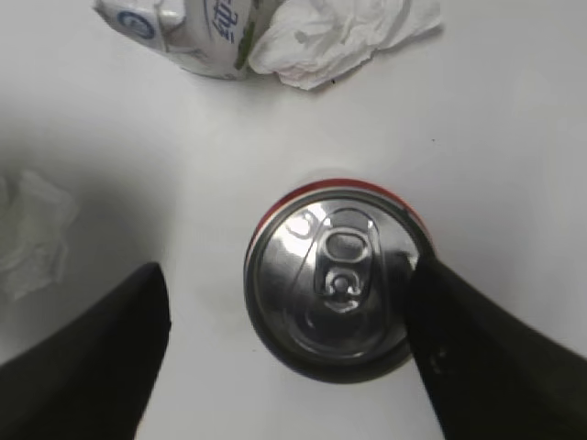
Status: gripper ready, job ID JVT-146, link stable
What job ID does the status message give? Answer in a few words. Job ID JVT-146
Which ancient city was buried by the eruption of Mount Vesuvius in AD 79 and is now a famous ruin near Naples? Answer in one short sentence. The city was Pompeii.
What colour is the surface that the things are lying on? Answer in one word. White
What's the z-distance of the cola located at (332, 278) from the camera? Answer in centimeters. 12.1
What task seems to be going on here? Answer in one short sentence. The gripper seems to be about to pick up a drink can from among some litter.
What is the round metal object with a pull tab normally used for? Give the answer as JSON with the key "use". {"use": "holding a drink"}
